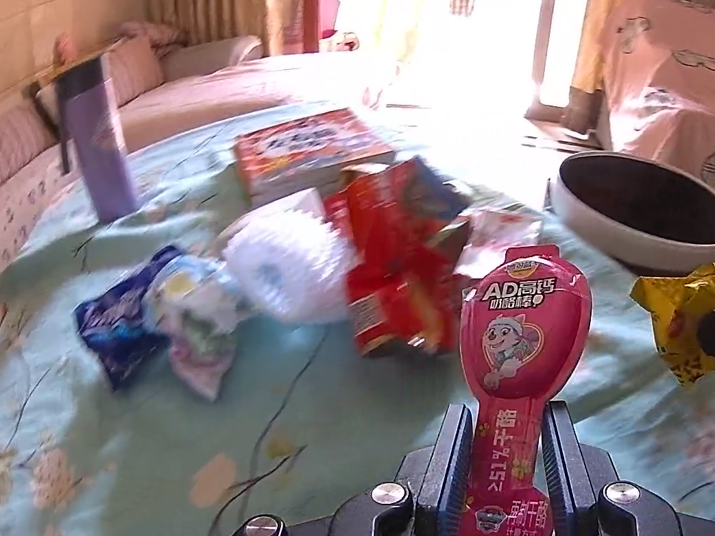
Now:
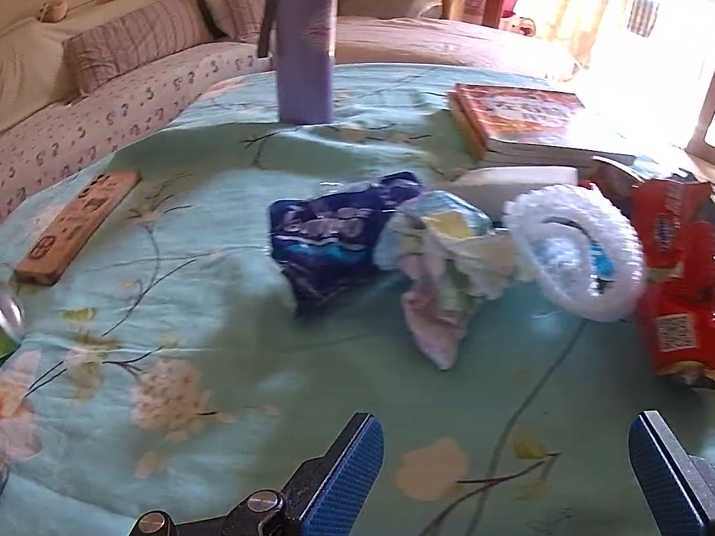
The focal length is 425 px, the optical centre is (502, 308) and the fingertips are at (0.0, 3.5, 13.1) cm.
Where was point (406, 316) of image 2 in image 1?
[176, 367]
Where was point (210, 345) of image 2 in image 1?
[70, 431]
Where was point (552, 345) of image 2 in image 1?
[302, 354]
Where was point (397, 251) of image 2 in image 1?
[156, 318]
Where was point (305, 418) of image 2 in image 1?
[131, 466]
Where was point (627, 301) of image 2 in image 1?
[331, 298]
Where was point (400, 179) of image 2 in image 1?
[164, 253]
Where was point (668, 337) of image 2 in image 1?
[361, 320]
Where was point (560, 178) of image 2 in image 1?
[293, 204]
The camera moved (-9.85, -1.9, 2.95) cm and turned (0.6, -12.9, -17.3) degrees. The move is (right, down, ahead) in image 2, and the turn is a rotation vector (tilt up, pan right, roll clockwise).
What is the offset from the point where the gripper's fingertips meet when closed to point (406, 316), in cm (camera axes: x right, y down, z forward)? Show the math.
Match in image 1: (176, 367)
Lens distortion: too large to triangulate
Depth by eye ≈ 19.9 cm
Right of the camera = (x - centre x) × depth / focal length = (406 - 502) × 19.9 / 425 = -4.5 cm
Down from the camera = (y - centre y) × depth / focal length = (316 - 308) × 19.9 / 425 = 0.4 cm
From the fingertips = (right, down, depth) - fingertips = (-4.5, 0.4, 19.9) - (0.0, 3.5, 13.1) = (-4.5, -3.1, 6.8) cm
Would the fingertips close on that exact spot? no
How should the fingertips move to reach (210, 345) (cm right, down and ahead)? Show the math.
Match in image 1: (70, 431)
Lens distortion: too large to triangulate
Depth by eye ≈ 18.7 cm
Right of the camera ≈ -15.5 cm
Down from the camera ≈ 2.0 cm
From the fingertips = (right, down, depth) - fingertips = (-15.5, 2.0, 18.7) - (0.0, 3.5, 13.1) = (-15.5, -1.5, 5.6) cm
Would the fingertips close on that exact spot? no
